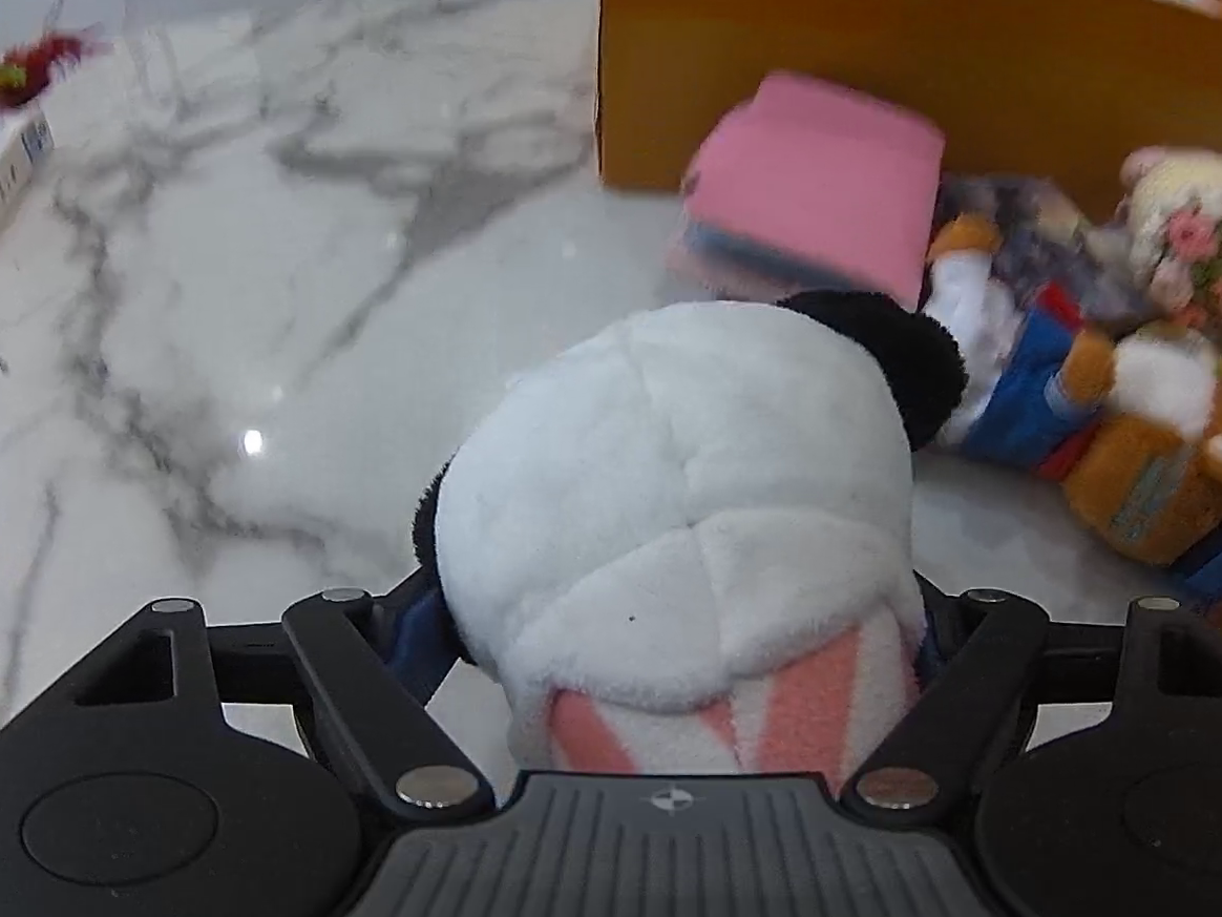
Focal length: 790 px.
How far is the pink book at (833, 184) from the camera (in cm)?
25.2
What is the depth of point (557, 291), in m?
0.28
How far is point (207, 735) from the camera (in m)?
0.06
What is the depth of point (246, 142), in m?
0.35
